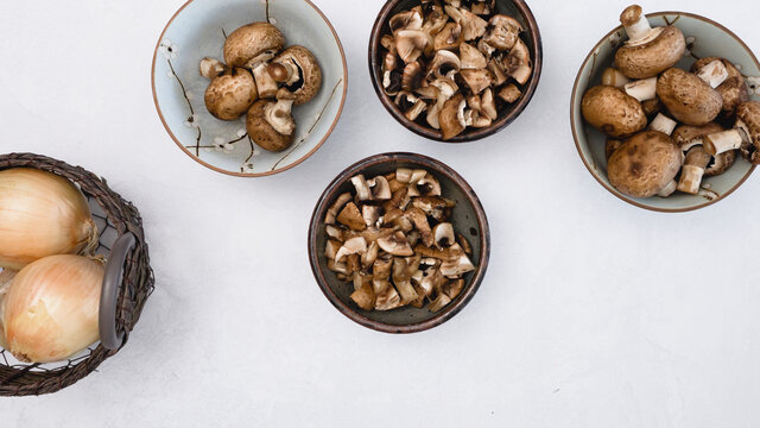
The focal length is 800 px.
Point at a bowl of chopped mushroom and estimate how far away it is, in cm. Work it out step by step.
Location: (399, 244)
Edges: (311, 220), (487, 265)
Size in pixels = √((487 - 311)² + (265 - 220)²) = 182 px
True size ≈ 11.8 cm
Distance from the camera = focal length × true size / size in pixels = 800 × 11.8 / 182 = 51.9 cm
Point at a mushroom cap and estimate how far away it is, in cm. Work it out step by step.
Location: (645, 164)
Edges: (612, 183), (677, 146)
Size in pixels = √((677 - 612)² + (183 - 146)²) = 75 px
True size ≈ 4.5 cm
Distance from the camera = focal length × true size / size in pixels = 800 × 4.5 / 75 = 48.0 cm
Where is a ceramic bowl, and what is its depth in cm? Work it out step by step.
Location: (461, 222)
Edges: (330, 301), (470, 189)
Size in pixels = √((470 - 330)² + (301 - 189)²) = 179 px
True size ≈ 11.4 cm
Distance from the camera = focal length × true size / size in pixels = 800 × 11.4 / 179 = 50.9 cm
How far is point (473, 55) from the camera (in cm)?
49.9
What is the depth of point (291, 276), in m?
0.56
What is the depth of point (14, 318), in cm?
47.5
